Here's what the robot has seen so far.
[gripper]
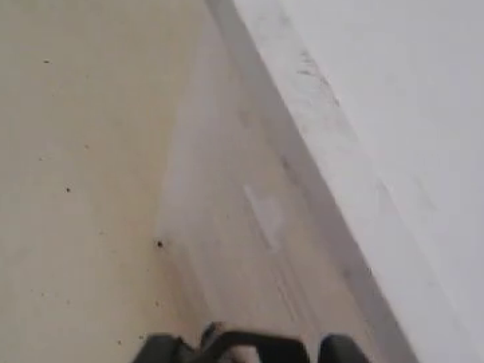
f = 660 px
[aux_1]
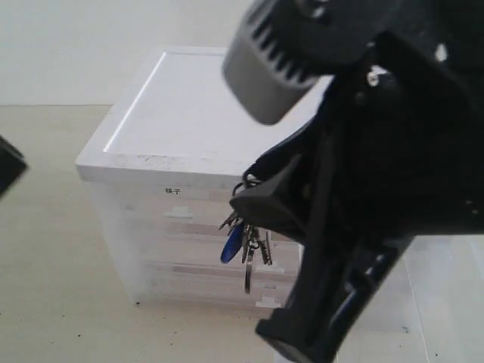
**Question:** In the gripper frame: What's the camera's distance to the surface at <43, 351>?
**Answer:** Approx. 391 millimeters

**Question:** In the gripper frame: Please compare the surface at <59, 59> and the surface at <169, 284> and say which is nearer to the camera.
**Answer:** The surface at <169, 284>

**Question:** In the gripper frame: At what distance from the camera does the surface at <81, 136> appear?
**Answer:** Approx. 476 millimeters

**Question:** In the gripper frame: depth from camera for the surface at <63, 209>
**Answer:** Approx. 442 millimeters

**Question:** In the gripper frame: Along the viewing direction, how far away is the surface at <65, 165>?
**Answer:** Approx. 460 millimeters

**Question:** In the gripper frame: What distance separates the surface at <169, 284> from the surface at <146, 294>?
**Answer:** Approx. 16 millimeters

